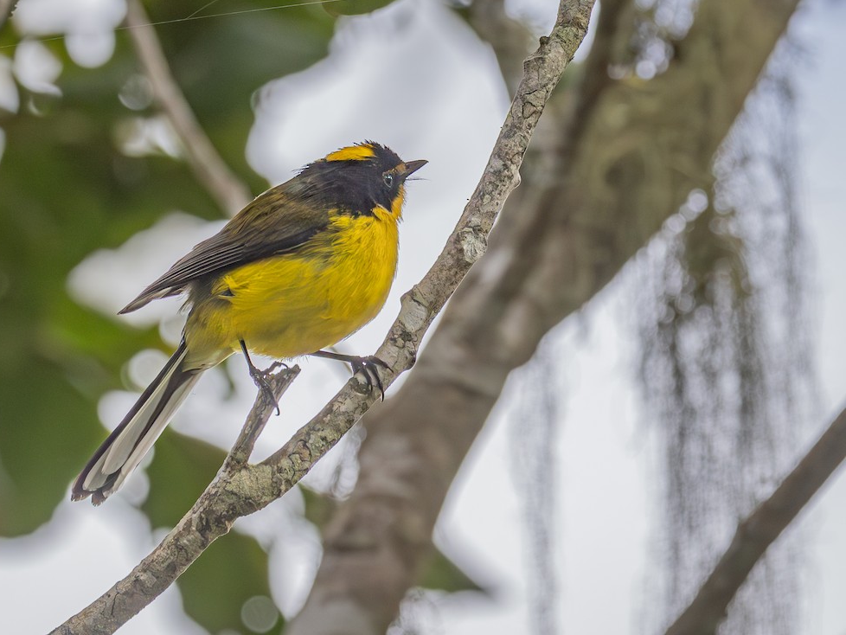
How far off is the spot at (706,74) from whoever took this picture?
It's roughly 57.3 cm from the lens.
What's the camera's distance to the yellow and black bird near (271,287)?
40.2 cm or so.
How far is the yellow and black bird near (271,287) from the spot at (706,74)?
Looks like 24.4 cm.
What is the depth value of the spot at (35,383)?
It's 35.0 cm away.
Find the distance between the spot at (360,258) and the camera.
I'd estimate 40.0 cm.
The spot at (660,166) is how far from the camera?
It's 56.6 cm away.
